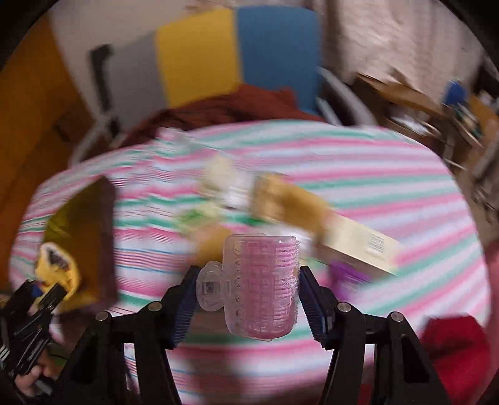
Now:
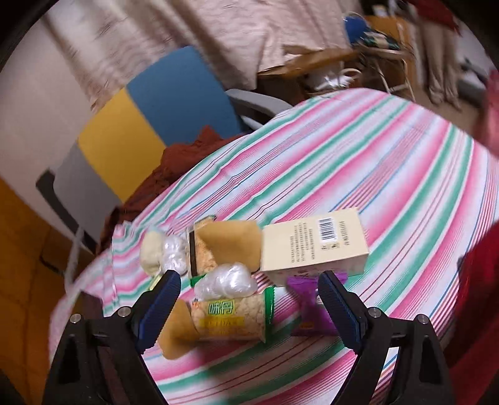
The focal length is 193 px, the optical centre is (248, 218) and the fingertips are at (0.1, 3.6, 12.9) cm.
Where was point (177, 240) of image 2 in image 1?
[243, 176]
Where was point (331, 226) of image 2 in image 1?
[377, 242]
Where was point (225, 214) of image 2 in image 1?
[294, 179]
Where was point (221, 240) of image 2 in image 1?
[299, 205]
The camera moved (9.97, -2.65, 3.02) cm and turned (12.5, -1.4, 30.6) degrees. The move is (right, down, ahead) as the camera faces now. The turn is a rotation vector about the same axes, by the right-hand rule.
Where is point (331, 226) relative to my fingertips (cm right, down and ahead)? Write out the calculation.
Match in image 1: (377, 242)
Lens distortion: too large to triangulate
Estimated depth ~ 16.4 cm
Right of the camera ~ 7.6 cm
Down from the camera ~ 0.7 cm
Offset = (right, down, depth) - fingertips = (7.6, 0.7, 16.4) - (0.1, 3.6, 12.9) = (7.5, -2.9, 3.5) cm
Would closing now pinch that exact spot? no
